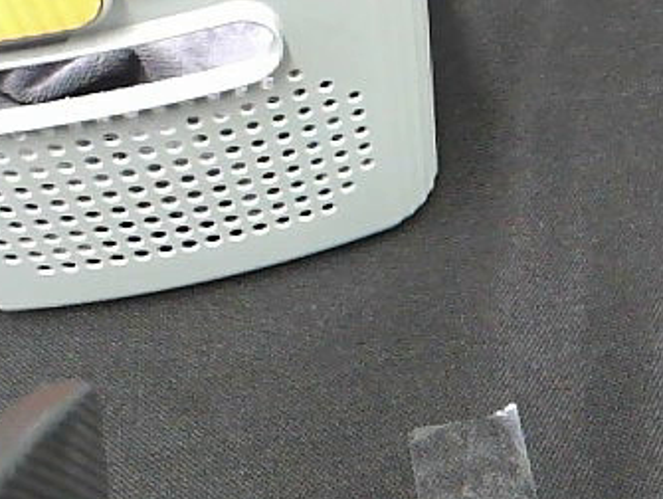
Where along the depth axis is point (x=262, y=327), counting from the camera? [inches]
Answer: 17.1 in
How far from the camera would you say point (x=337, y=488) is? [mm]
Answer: 384 mm
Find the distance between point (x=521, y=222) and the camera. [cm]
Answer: 44.6 cm
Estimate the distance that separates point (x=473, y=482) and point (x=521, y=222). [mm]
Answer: 127 mm
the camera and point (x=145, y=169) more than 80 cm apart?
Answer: No
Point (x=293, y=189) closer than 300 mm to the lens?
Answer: No
